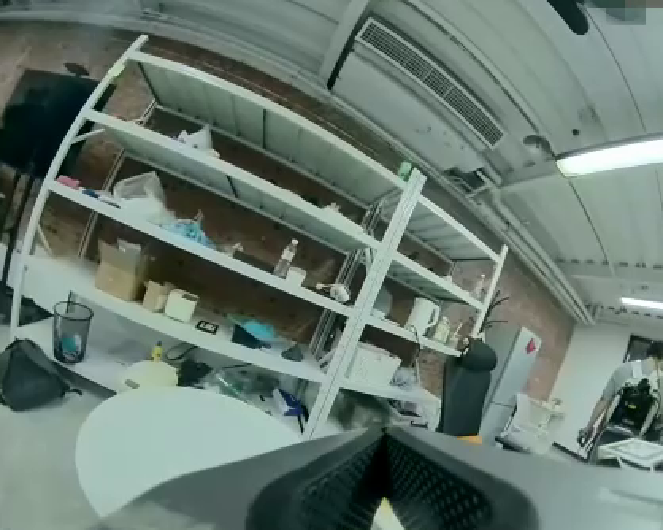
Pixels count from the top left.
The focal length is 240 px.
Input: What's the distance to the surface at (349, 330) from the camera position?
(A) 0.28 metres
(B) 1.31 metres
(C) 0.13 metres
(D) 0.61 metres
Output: (B)
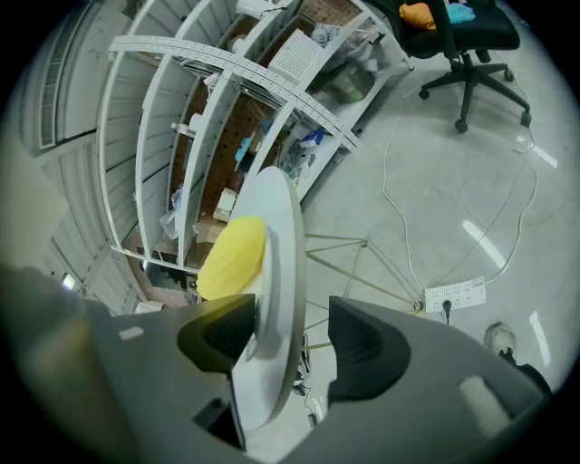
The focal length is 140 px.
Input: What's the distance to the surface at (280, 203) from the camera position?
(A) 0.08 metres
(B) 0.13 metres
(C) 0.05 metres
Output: (B)
